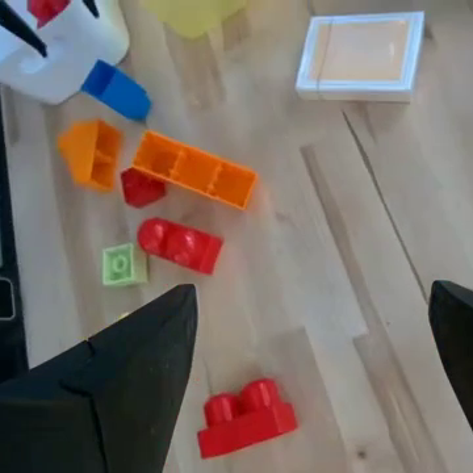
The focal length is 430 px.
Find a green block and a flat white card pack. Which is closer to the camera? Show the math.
Green block: pixel (124, 267), depth: about 36.3 cm
Flat white card pack: pixel (360, 55), depth: about 33.0 cm
Compare the depths: 33.0 < 36.3
Answer: flat white card pack
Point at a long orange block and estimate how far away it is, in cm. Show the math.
Pixel: (196, 170)
Edge pixels: (137, 148), (251, 191)
Size in pixels = sqrt((251 - 137)^2 + (191 - 148)^2) = 122 px
Actual size: about 9.6 cm
Distance from the camera = focal length * actual size / size in pixels = 430 * 9.6 / 122 = 33.8 cm
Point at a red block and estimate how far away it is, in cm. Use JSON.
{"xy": [179, 242], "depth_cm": 33.2}
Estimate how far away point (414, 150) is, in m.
0.32
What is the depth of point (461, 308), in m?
0.09
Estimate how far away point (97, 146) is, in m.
0.41
